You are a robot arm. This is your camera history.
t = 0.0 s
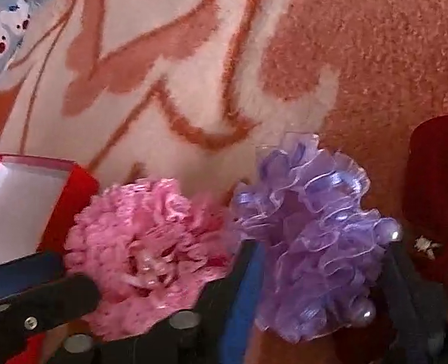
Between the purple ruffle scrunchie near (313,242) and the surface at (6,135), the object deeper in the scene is the surface at (6,135).
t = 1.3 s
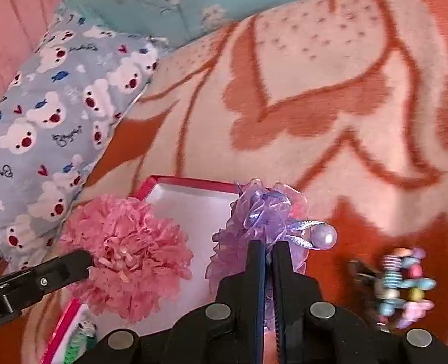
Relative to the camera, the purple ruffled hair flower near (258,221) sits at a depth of 14.5 centimeters.
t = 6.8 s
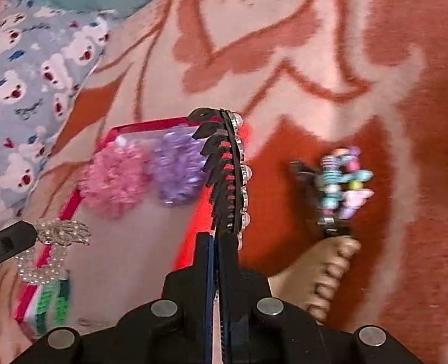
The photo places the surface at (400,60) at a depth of 26.2 centimeters.
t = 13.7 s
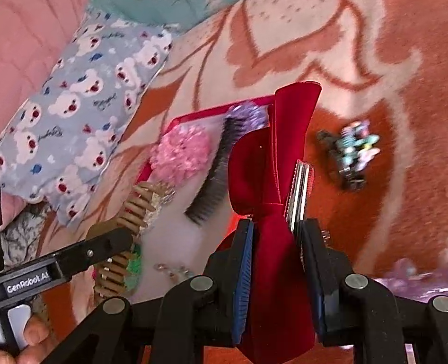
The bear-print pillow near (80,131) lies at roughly 56.0 centimeters from the camera.
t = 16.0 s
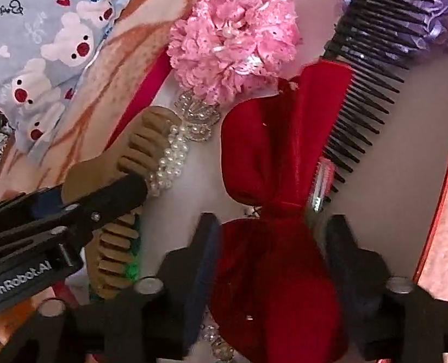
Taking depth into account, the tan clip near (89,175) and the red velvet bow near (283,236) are 13.2 centimeters apart.
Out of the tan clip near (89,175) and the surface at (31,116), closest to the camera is the tan clip near (89,175).
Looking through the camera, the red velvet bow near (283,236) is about 12.9 centimeters away.
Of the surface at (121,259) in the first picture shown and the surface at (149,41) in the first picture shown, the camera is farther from the surface at (149,41) in the first picture shown.
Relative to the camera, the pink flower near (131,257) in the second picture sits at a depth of 19.5 centimeters.
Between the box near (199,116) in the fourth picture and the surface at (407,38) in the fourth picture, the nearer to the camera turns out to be the surface at (407,38) in the fourth picture.
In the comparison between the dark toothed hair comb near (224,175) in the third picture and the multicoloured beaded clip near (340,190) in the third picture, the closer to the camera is the dark toothed hair comb.
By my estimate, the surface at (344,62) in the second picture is 33.3 centimeters from the camera.
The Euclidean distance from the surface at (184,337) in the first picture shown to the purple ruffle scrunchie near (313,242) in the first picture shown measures 5.6 centimeters.
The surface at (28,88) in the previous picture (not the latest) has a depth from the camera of 58.8 centimeters.
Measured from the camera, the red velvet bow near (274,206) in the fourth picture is 11.9 centimeters away.
